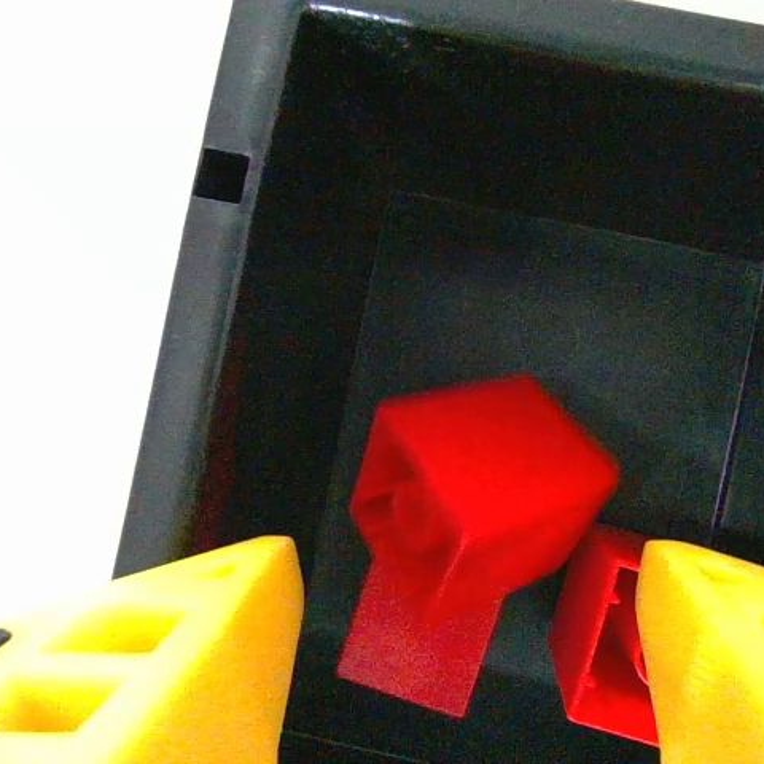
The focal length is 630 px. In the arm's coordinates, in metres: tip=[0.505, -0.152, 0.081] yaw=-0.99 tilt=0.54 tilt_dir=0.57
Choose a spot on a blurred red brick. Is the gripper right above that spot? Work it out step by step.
Blurred red brick: at (481, 495)
Where the gripper would land: (468, 551)
Error right in the image: about 0.002 m
Error up in the image: about 0.009 m
Image right, in the arm's axes = (cos(yaw), sin(yaw)) = (cos(-0.99), sin(-0.99)) = (0.549, -0.836)
Image up, in the arm's axes = (-sin(yaw), cos(yaw)) = (0.836, 0.549)
Move = error right * image right + error up * image up = 0.002 * (0.549, -0.836) + 0.009 * (0.836, 0.549) = (0.009, 0.003) m
New position = tip + move = (0.505, -0.152) + (0.009, 0.003) = (0.514, -0.149) m
Length of the move = sqrt(0.009^2 + 0.003^2) = 0.009 m
Lined up (within 0.02 m)? 0.009 < 0.02, so yes
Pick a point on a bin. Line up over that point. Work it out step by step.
Bin: at (196, 352)
Where the gripper would land: (468, 551)
Error right in the image: about -0.037 m
Error up in the image: about 0.033 m
Image right, in the arm's axes = (cos(yaw), sin(yaw)) = (cos(-0.99), sin(-0.99)) = (0.549, -0.836)
Image up, in the arm's axes = (-sin(yaw), cos(yaw)) = (0.836, 0.549)
Move = error right * image right + error up * image up = -0.037 * (0.549, -0.836) + 0.033 * (0.836, 0.549) = (0.007, 0.049) m
New position = tip + move = (0.505, -0.152) + (0.007, 0.049) = (0.512, -0.103) m
Length of the move = sqrt(0.007^2 + 0.049^2) = 0.049 m
Lined up before moving (within 0.02 m)? 0.049 >= 0.02, so no
